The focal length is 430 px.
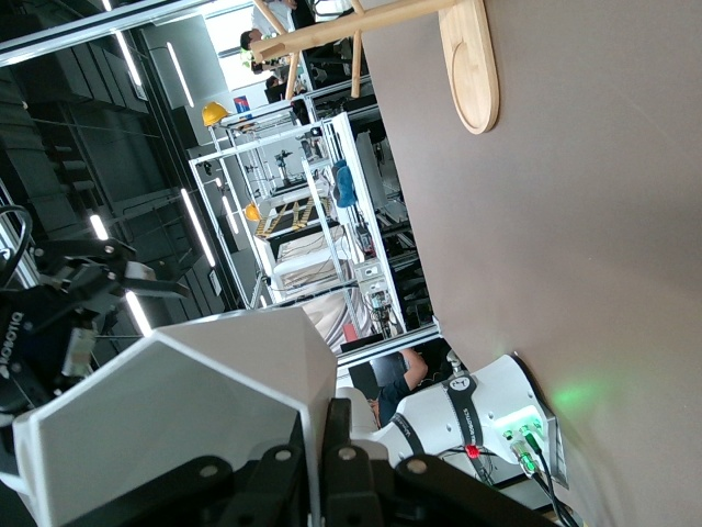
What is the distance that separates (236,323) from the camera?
164 millimetres

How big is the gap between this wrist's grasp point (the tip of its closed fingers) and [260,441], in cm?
4.5

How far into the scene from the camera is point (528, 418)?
2.534 feet

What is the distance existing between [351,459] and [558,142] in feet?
1.55

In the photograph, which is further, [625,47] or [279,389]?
[625,47]

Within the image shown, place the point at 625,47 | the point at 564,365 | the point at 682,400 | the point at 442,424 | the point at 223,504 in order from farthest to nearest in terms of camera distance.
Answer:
the point at 442,424 → the point at 564,365 → the point at 682,400 → the point at 625,47 → the point at 223,504

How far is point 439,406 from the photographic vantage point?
0.81 metres

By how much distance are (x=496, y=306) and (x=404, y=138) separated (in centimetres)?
55.6

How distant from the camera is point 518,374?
797 mm

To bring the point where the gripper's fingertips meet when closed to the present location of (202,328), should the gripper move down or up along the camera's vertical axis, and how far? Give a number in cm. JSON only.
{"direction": "up", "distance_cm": 3.7}

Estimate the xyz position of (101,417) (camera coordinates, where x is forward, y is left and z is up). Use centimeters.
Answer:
(14.1, 8.5, -5.1)

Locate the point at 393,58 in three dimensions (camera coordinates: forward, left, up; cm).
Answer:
(102.8, -9.6, 50.2)

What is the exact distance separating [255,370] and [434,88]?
79.8 cm

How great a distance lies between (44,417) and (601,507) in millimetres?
801

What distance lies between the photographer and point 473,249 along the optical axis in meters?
0.90

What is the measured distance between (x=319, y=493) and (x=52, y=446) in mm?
83

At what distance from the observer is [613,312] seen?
18.76 inches

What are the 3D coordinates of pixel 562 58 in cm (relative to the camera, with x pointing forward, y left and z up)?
(42.7, -21.1, 20.9)

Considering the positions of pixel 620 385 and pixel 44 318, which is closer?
pixel 44 318

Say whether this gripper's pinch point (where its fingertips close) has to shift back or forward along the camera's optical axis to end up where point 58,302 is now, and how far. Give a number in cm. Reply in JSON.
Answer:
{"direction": "forward", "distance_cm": 12.8}

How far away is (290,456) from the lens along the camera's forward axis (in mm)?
116

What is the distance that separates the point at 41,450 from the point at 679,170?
0.43m

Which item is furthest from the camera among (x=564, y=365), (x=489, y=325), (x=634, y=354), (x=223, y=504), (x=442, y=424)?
(x=489, y=325)

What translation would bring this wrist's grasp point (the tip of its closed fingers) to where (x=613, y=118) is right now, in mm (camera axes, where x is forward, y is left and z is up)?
(221, -248, 194)

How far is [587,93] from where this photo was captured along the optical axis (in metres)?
0.41

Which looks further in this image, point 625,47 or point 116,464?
point 625,47

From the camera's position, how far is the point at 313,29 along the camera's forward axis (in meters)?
0.55
